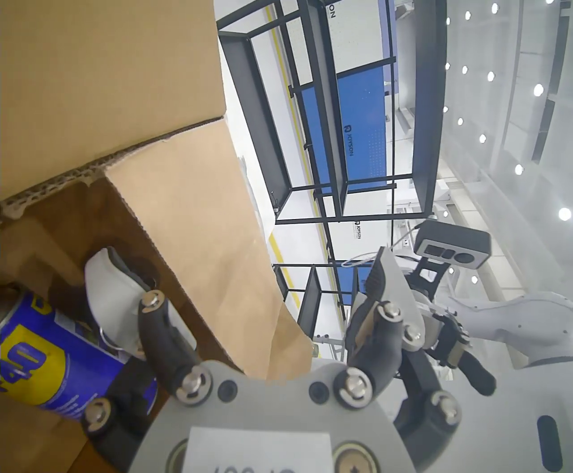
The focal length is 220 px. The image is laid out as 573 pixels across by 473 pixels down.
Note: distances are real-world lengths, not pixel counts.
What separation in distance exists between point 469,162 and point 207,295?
7.184 metres

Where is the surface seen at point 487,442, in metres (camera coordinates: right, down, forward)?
(0.316, 0.298, 0.268)

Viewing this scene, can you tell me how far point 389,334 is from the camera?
0.230ft

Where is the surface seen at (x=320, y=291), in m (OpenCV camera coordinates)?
(0.411, 0.451, 1.895)

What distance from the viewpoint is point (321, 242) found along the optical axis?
3.754 m

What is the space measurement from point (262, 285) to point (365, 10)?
296.5 centimetres

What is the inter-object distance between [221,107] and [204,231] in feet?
0.318

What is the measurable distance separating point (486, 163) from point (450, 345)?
712.0 centimetres

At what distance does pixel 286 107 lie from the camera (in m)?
2.516

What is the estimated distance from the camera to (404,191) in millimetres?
3378

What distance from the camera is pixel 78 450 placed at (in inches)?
7.13

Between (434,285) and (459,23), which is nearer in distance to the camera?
(434,285)

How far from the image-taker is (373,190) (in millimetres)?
3090

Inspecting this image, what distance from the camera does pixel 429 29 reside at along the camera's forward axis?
1.782 ft

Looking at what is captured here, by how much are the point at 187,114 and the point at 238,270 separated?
123 mm

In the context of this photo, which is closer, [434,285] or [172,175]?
[172,175]

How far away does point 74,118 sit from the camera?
7.4cm

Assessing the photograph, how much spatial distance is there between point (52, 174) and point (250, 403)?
0.332 feet

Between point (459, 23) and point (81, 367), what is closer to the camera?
point (81, 367)

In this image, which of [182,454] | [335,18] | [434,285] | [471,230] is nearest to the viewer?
[182,454]

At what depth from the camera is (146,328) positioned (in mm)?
66

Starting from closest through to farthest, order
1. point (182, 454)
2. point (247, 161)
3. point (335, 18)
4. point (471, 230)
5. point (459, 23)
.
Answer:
point (182, 454)
point (471, 230)
point (247, 161)
point (335, 18)
point (459, 23)

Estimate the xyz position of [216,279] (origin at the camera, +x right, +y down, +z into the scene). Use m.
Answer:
(-0.042, 0.029, 0.160)
